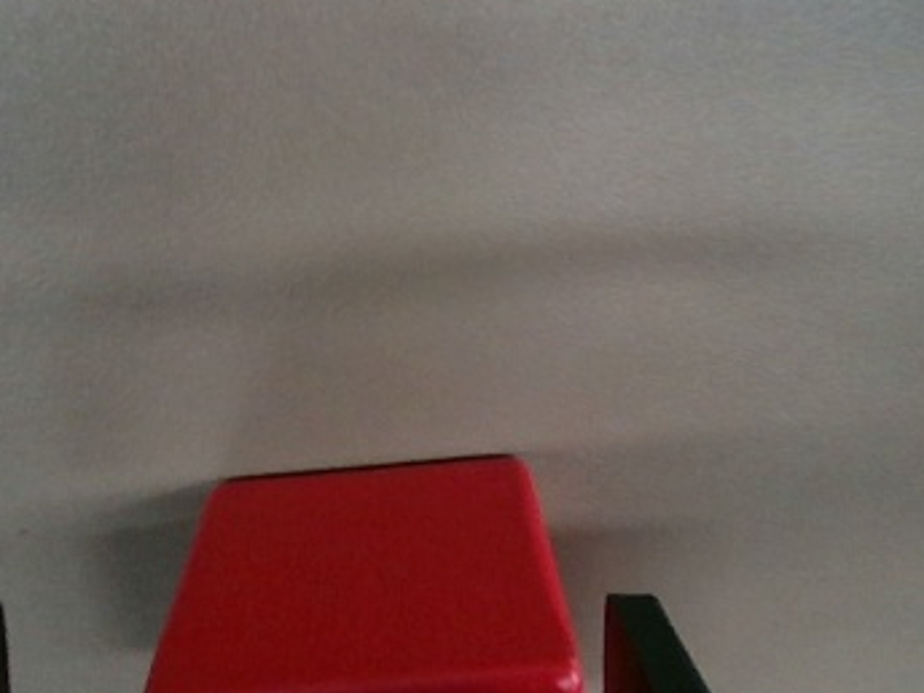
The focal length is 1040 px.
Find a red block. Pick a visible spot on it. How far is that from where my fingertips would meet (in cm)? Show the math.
Where the fingertips would meet: at (311, 623), depth ≈ 16.4 cm
Red block: at (363, 686), depth ≈ 11.2 cm
Ahead = object depth − fingertip depth = 11.2 − 16.4 = -5.2 cm
Right of the fingertips ≈ 0.9 cm
Down from the fingertips ≈ -1.3 cm
Total distance = √(ahead² + right² + down²) = √((-5.2)² + 0.9² + (-1.3)²) = 5.4 cm
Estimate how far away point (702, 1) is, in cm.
13.5
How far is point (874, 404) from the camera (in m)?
0.15
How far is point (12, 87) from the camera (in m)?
0.14
